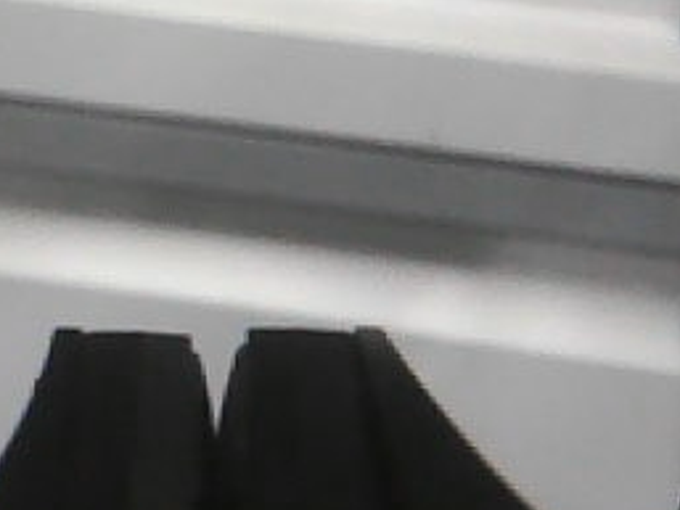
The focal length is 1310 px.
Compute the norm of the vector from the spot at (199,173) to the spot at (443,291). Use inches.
about 2.5 in
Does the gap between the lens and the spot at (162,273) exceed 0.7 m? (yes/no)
no
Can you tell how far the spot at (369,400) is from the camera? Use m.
about 0.102 m
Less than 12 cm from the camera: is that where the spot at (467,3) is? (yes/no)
no
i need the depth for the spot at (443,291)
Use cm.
about 30.5 cm
